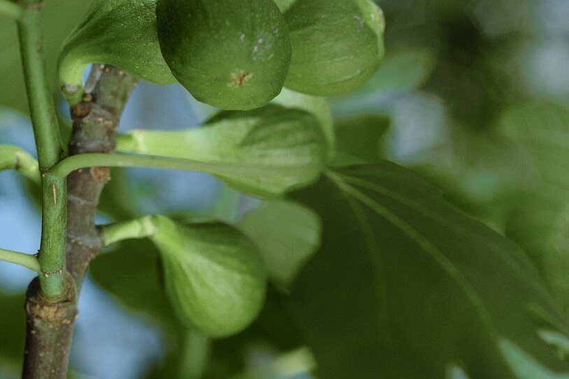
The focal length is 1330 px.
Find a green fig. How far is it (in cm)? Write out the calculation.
Pixel: (246, 148)
Endpoints: (118, 142), (329, 151)
Size in the image = √((329 - 118)² + (151 - 142)²) = 211 px
Actual size ≈ 6.2 cm
Depth = focal length × actual size / size in the image = 1330 × 6.2 / 211 = 39.1 cm
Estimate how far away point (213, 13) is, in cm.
30.5
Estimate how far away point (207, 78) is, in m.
0.312
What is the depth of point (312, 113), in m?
0.391
